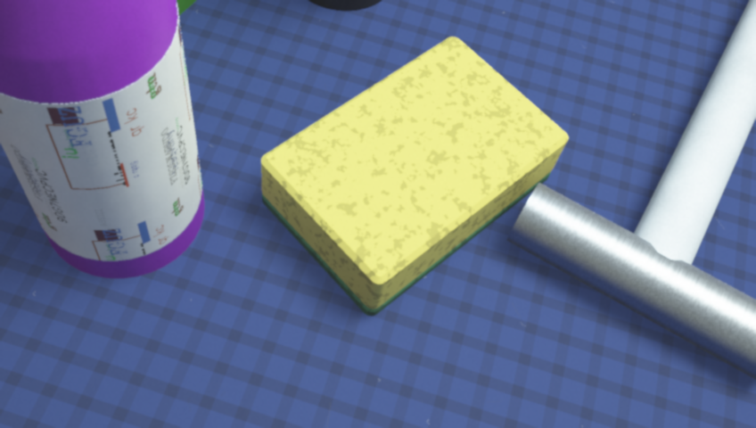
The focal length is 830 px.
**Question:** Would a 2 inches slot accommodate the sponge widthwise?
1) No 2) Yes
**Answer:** 1)

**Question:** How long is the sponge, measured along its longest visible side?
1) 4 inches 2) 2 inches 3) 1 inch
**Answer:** 1)

